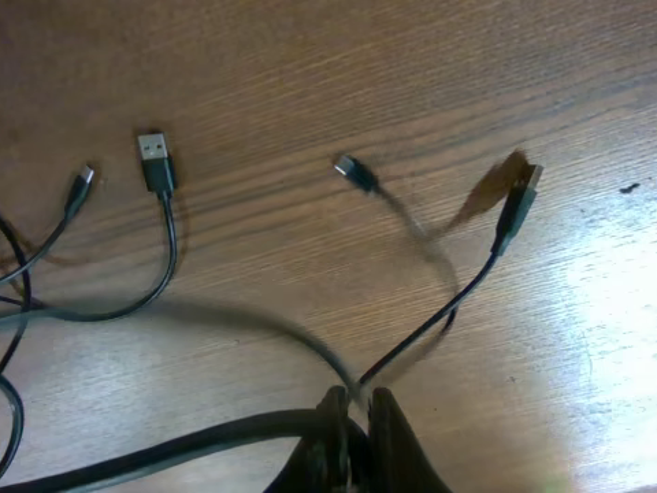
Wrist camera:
> Can you tell how far the surface at x=642, y=269 is from the camera? Reply in plain English.
That's 0.24 m.
> Can you tell how far the surface at x=223, y=393 is from the camera? Reply in plain English.
That's 0.31 m.
> Can you tell how far the surface at x=73, y=54 is from the camera? Reply in plain English.
That's 0.23 m.
> Can you tell how far the surface at x=587, y=82 is from the camera? Reply in plain English.
That's 0.21 m.
